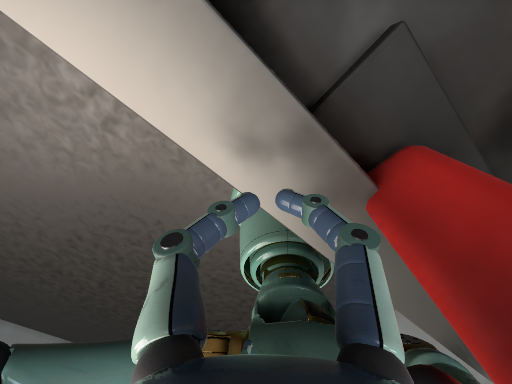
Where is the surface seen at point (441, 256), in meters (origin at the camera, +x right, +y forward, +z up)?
(0.070, 0.071, -0.024)

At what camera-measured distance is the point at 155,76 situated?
0.284ft

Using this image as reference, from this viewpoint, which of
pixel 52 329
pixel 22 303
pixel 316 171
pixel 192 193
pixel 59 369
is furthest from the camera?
pixel 52 329

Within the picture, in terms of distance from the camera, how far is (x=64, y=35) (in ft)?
0.26

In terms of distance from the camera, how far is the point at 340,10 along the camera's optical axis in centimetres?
10.1

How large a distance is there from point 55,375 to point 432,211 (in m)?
0.37

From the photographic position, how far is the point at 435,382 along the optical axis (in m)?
0.06

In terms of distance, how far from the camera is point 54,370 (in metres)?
0.20

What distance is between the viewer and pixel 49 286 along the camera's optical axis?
163.1cm

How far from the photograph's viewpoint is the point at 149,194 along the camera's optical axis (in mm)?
1074

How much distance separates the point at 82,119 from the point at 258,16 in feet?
3.73

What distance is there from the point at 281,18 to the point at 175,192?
106.7 cm

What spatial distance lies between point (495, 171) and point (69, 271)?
7.373 ft

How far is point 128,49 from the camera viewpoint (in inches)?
3.22

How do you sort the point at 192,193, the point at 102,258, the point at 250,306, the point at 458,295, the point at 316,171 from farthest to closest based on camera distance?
the point at 250,306, the point at 102,258, the point at 192,193, the point at 316,171, the point at 458,295

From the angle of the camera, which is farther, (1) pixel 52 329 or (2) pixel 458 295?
(1) pixel 52 329

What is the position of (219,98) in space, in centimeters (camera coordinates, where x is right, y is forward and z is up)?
(-1.7, 9.0, 4.5)

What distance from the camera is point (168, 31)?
7.8cm

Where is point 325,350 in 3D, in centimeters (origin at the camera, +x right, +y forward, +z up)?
(10.1, 27.4, -23.1)

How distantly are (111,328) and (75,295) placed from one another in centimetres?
61.6

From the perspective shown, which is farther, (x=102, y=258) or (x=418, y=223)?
(x=102, y=258)

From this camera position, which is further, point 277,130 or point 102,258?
point 102,258

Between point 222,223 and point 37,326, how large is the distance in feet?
11.27
